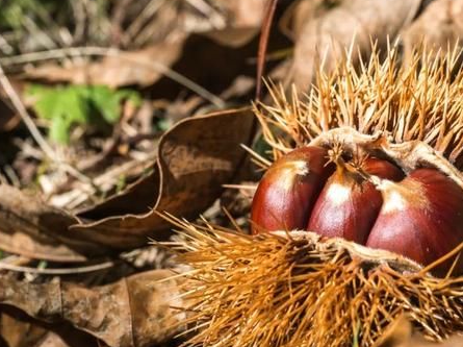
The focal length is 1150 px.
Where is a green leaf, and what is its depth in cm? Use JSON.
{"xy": [78, 106], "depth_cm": 40.1}
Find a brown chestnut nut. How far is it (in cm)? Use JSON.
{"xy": [423, 219], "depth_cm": 27.4}
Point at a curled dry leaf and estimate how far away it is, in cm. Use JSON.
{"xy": [96, 305], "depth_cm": 31.7}
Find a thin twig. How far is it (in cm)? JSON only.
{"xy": [114, 54], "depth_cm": 41.6}
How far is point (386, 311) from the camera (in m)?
0.271
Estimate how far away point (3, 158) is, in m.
0.410
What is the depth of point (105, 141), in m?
0.412
